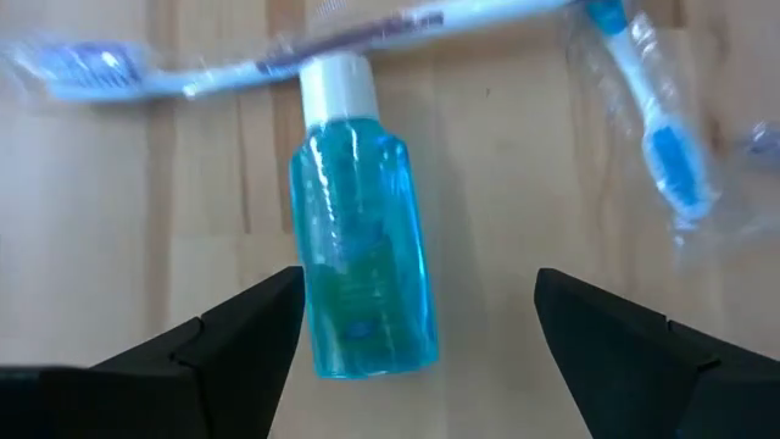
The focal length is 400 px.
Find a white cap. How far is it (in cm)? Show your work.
Pixel: (336, 78)
Opposite edges: (302, 93), (373, 83)
Apparent size = √((373 - 302)² + (93 - 83)²) = 72 px
Physical size ≈ 2.1 cm
Depth = focal length · physical size / apparent size = 400 · 2.1 / 72 = 11.7 cm
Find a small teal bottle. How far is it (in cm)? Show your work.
Pixel: (369, 300)
Opposite edges: (332, 54), (379, 373)
Apparent size = √((379 - 332)² + (373 - 54)²) = 322 px
Physical size ≈ 9.0 cm
Depth = focal length · physical size / apparent size = 400 · 9.0 / 322 = 11.2 cm
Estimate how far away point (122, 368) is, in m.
0.06
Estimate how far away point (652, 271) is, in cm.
12.2
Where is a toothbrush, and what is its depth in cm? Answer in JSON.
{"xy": [673, 150], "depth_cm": 12.1}
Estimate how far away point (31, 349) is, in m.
0.12
